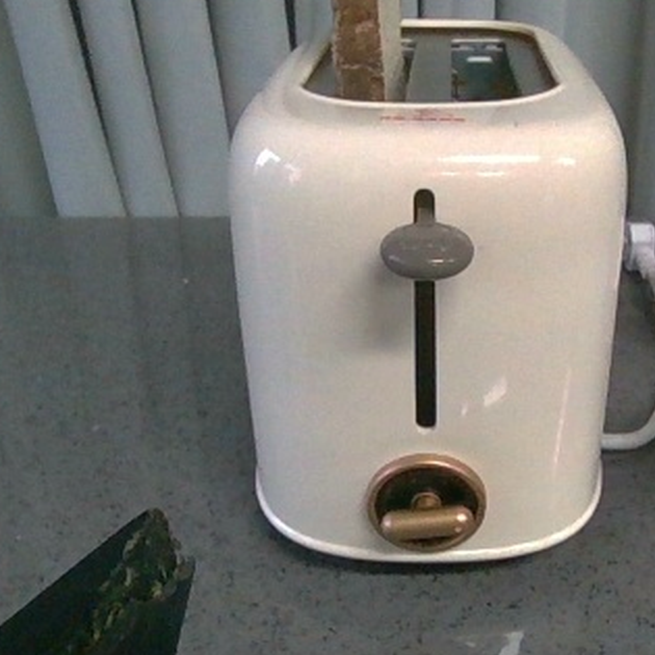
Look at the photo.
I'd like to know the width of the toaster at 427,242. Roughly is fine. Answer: It's about 5 in across.
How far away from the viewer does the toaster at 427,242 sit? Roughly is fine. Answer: 8 in or so.
